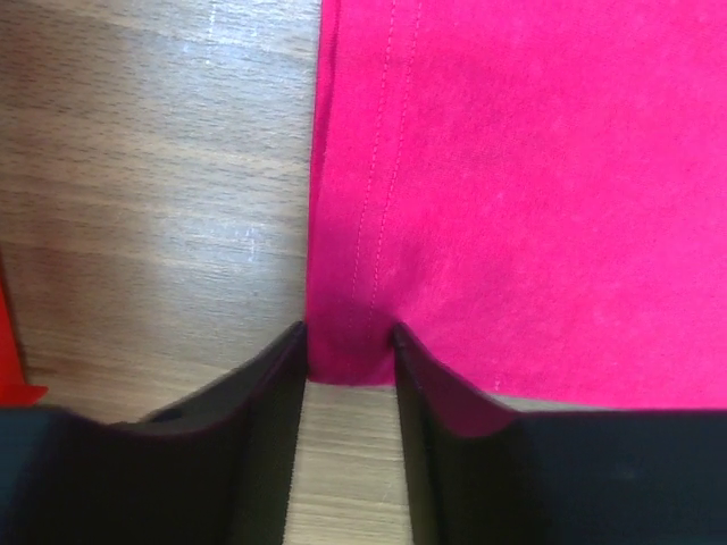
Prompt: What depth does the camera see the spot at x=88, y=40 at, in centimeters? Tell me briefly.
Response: Seen from the camera, the spot at x=88, y=40 lies at a depth of 11.9 cm.

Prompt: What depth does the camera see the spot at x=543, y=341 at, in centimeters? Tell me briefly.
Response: Seen from the camera, the spot at x=543, y=341 lies at a depth of 15.2 cm.

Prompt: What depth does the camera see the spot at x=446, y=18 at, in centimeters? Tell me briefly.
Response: Seen from the camera, the spot at x=446, y=18 lies at a depth of 11.6 cm.

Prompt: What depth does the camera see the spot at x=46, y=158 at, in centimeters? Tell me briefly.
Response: Seen from the camera, the spot at x=46, y=158 lies at a depth of 13.0 cm.

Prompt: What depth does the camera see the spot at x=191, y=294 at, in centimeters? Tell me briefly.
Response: Seen from the camera, the spot at x=191, y=294 lies at a depth of 14.7 cm.

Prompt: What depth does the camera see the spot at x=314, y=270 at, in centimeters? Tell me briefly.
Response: Seen from the camera, the spot at x=314, y=270 lies at a depth of 14.2 cm.

